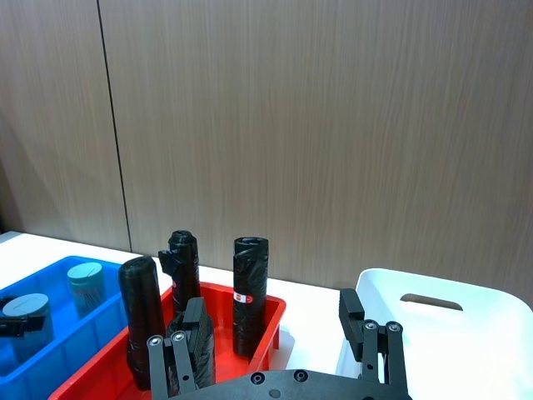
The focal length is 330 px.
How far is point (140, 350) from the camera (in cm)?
38.0
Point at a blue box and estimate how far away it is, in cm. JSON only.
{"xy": [32, 379], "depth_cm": 35.2}
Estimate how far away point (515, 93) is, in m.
0.448
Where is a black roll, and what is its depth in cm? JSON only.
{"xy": [251, 256], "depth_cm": 41.5}
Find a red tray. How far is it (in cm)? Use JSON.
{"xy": [104, 378], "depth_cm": 36.6}
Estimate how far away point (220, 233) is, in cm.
66.5
